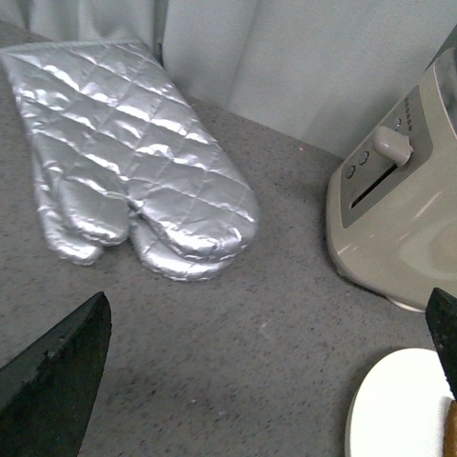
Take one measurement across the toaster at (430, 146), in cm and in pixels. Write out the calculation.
Physical span ≈ 19.3 cm
Opposite edges: (430, 65), (430, 292)
Span in pixels = 292 - 65 = 227 px
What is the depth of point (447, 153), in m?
0.253
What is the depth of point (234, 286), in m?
0.336
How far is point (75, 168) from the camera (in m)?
0.294
